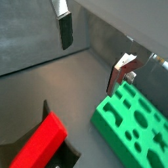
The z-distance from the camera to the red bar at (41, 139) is 18 centimeters.
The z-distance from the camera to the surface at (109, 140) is 31 centimeters.
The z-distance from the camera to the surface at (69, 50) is 51 centimeters.
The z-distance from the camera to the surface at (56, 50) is 45 centimeters.
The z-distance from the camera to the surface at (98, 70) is 52 centimeters.
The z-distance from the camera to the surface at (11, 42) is 33 centimeters.
